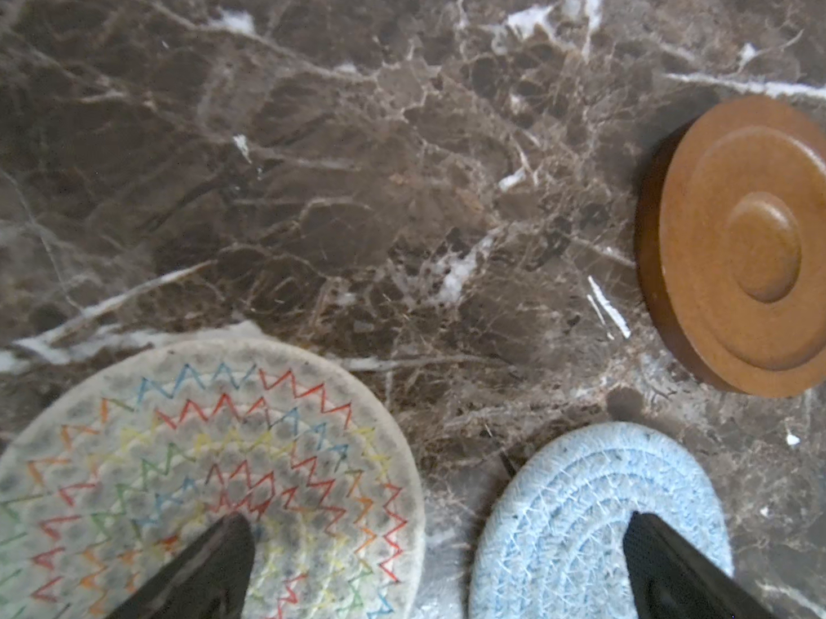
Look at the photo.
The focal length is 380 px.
<question>Check whether the cream woven round at x=184, y=486 sits less than 2.8 cm away from the jaw tips.</question>
<answer>no</answer>
